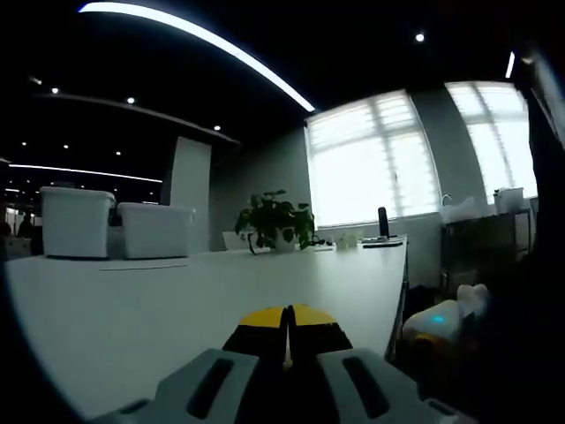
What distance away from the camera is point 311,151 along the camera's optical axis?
8.508 ft

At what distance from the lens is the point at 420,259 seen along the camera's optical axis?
1.601 m

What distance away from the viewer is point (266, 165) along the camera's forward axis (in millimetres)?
3000

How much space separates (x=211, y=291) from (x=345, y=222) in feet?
7.084

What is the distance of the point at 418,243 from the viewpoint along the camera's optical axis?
1635 mm

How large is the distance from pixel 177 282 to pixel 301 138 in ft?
8.962

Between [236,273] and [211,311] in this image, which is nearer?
[211,311]

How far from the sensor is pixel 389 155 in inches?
76.59

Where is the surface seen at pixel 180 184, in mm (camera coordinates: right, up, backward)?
(-1701, 498, -2572)

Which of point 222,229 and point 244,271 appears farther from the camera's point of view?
point 222,229

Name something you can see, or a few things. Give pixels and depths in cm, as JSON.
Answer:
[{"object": "white desk", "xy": [177, 301], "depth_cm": 19.0}, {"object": "potted plant", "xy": [275, 221], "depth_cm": 93.1}]

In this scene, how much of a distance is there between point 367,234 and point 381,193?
0.519m

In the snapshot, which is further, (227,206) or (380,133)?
(227,206)

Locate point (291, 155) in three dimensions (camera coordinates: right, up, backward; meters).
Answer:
(0.052, 0.905, -2.732)

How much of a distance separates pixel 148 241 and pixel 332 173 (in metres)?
2.224

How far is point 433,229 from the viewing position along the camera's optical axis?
155.6 centimetres

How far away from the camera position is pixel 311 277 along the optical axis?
322mm

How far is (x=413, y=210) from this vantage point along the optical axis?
1.767 m
